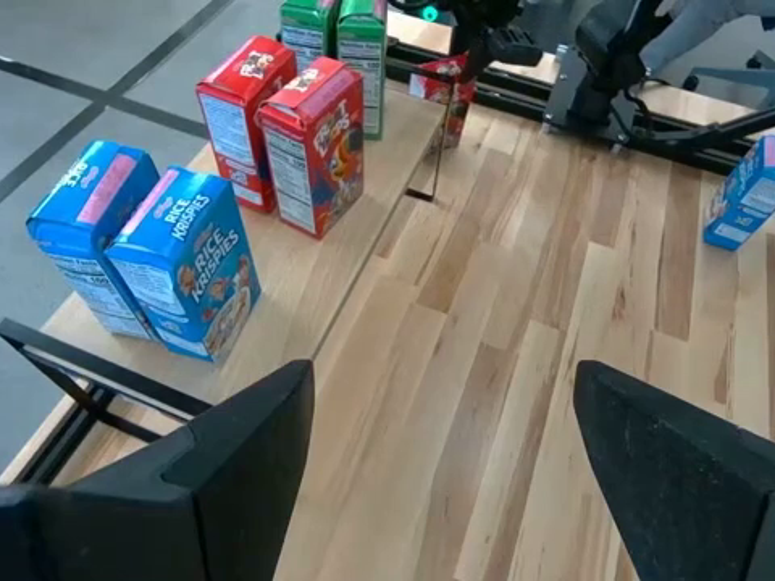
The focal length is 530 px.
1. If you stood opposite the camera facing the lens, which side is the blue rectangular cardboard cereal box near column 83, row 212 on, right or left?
right
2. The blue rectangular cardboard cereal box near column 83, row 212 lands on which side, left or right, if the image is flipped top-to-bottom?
left
